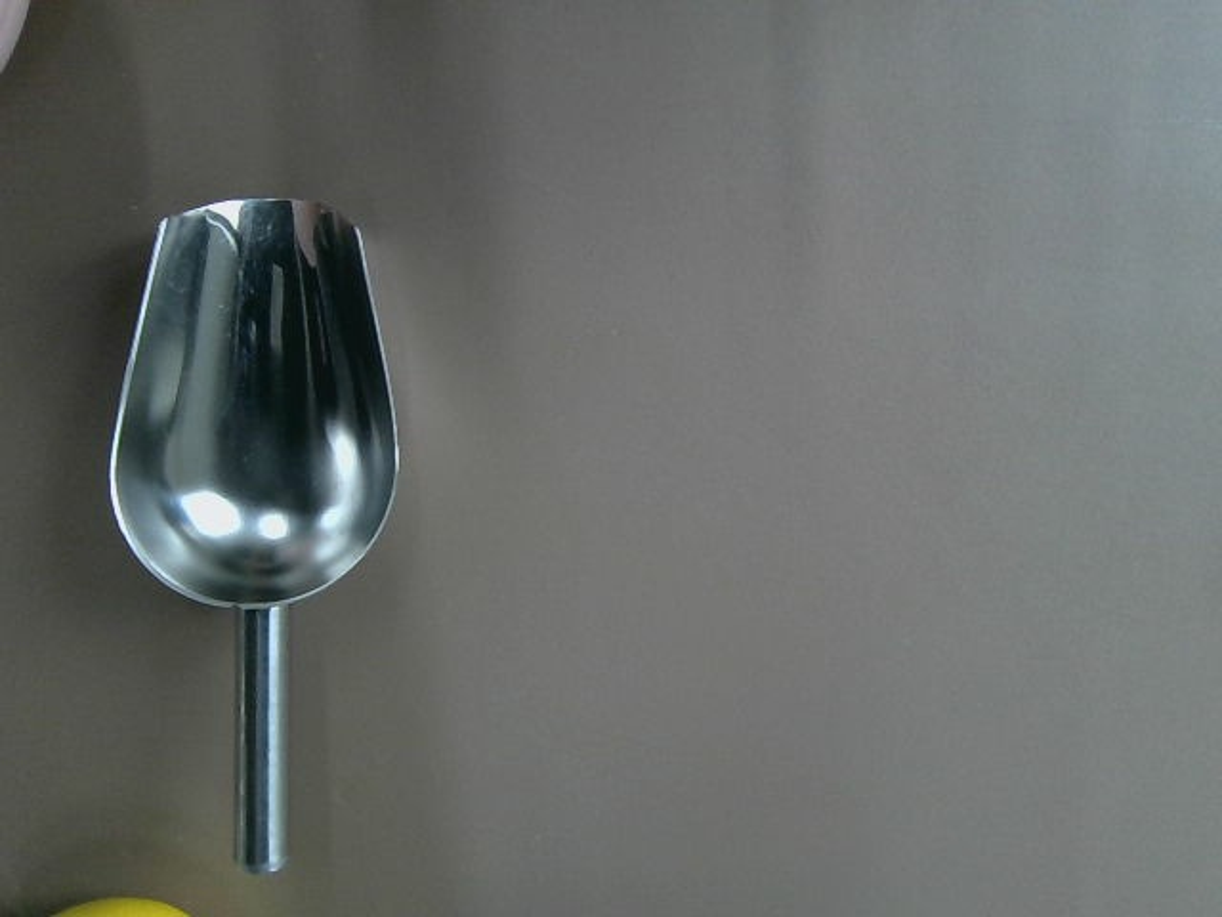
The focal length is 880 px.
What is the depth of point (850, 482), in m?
0.372
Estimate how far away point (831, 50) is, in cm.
34.7
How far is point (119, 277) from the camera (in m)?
0.332
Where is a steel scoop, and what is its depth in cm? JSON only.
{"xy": [254, 449], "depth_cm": 32.5}
